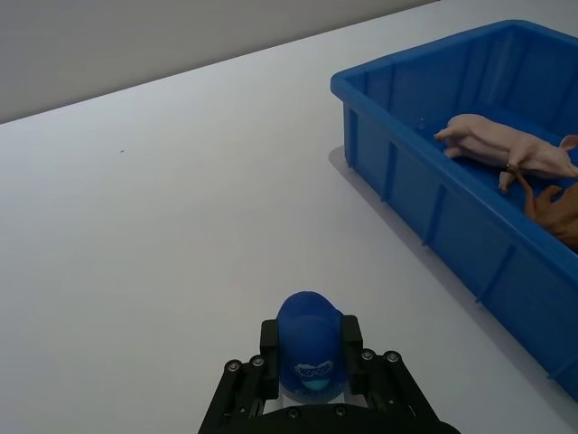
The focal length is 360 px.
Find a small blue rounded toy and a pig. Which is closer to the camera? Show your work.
Small blue rounded toy: pixel (308, 347), depth ≈ 15.1 cm
Pig: pixel (501, 144), depth ≈ 24.6 cm
Depths: 15.1 < 24.6
Closer: small blue rounded toy
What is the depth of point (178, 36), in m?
0.409
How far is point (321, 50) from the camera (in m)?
0.440
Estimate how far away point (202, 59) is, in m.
0.438
